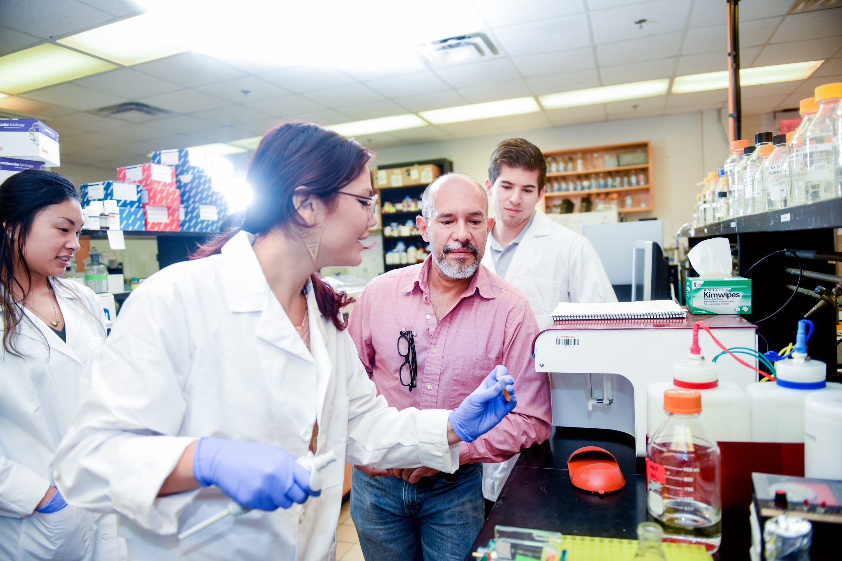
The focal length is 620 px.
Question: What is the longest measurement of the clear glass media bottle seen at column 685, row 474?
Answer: Approx. 206mm.

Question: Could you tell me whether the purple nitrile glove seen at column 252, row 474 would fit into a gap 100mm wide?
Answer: Yes.

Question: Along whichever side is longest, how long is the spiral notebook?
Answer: Approx. 246mm.

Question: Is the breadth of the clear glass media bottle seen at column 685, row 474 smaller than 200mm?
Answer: Yes.

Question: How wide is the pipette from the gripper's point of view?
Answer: Approx. 44mm.

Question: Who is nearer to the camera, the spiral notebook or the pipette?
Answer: The pipette.

